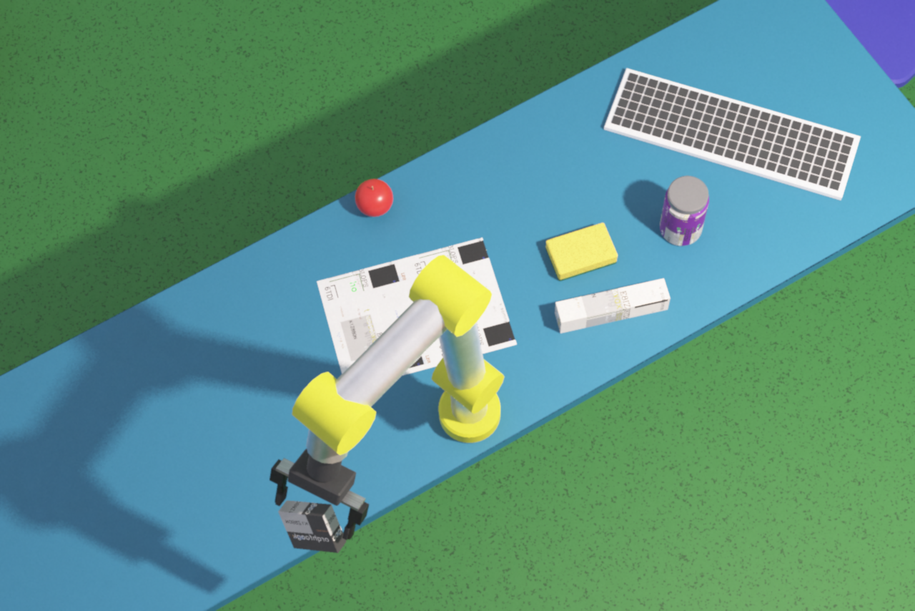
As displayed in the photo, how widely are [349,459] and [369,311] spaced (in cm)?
26.7

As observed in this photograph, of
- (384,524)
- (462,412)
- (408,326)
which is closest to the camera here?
(408,326)

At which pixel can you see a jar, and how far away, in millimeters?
(684, 210), 2689 millimeters

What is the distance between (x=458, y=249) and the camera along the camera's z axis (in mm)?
2813

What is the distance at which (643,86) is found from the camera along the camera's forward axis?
292.0cm

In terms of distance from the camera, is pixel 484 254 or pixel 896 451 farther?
pixel 896 451

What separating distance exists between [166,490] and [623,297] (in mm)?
821

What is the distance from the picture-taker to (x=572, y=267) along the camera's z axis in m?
2.760

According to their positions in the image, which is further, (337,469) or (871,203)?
(871,203)

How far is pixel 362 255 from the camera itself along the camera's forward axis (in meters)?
2.813

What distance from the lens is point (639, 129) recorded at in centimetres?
288.3

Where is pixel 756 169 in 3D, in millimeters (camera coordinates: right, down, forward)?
(526, -239, 2848)

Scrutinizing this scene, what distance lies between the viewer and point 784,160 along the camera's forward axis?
2850 mm

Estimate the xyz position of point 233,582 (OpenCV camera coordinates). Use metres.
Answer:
(-0.357, 0.441, 2.581)

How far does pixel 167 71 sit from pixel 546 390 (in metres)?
1.535

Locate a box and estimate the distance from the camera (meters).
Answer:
(612, 305), 2.711 meters

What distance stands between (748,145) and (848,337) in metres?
0.773

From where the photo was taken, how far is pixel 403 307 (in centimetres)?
277.1

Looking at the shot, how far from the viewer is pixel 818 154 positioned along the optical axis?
2853 millimetres
